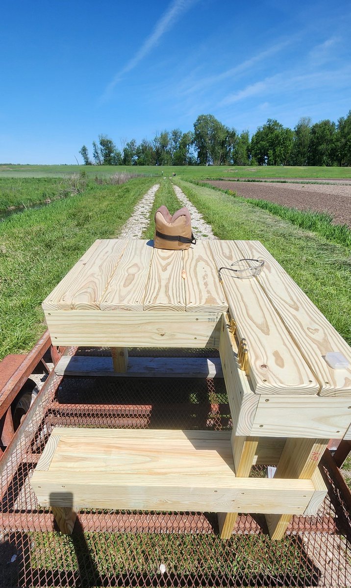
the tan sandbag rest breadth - 0.2 metres.
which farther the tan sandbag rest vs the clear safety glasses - The tan sandbag rest.
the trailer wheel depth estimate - 1.5 metres.
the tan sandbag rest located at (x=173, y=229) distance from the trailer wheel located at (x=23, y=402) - 1.0 metres.
